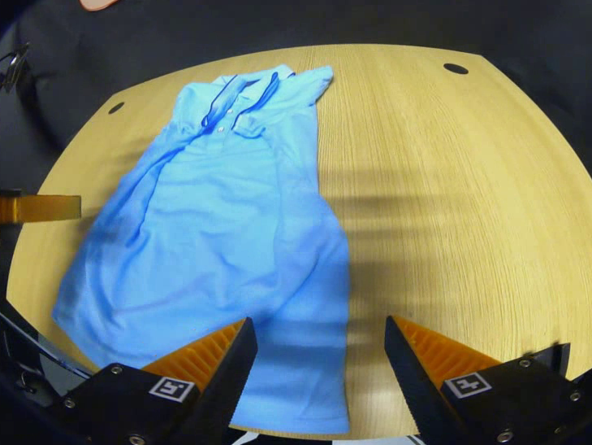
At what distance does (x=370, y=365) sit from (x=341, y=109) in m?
0.33

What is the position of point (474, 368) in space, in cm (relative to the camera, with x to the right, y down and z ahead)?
(7.0, 6.9, 7.1)

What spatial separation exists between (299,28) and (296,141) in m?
0.43

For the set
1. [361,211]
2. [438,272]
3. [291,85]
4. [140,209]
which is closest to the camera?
[438,272]

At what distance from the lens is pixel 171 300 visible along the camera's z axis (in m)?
0.21

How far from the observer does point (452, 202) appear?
0.706ft

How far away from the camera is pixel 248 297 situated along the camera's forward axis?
19.8 cm

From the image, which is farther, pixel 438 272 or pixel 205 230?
pixel 205 230

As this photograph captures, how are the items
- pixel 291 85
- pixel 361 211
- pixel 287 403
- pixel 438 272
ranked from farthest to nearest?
1. pixel 291 85
2. pixel 361 211
3. pixel 438 272
4. pixel 287 403

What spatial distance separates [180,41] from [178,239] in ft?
1.96

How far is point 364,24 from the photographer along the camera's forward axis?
406 mm

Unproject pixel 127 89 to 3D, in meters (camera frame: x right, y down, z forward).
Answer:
(-0.534, -0.456, 0.582)

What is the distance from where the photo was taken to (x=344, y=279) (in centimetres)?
19.6

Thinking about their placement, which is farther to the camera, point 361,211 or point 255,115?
point 255,115

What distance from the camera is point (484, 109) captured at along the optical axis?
0.926 ft

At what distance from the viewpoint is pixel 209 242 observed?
23.5 centimetres

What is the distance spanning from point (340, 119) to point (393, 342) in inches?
11.44

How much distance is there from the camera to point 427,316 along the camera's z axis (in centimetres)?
17.1

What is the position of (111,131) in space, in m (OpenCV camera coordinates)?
(-0.409, -0.217, 0.432)

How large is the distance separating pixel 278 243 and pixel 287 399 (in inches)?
5.68

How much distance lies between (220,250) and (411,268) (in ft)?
0.54

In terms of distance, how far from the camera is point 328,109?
1.059ft

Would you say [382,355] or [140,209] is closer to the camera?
[382,355]
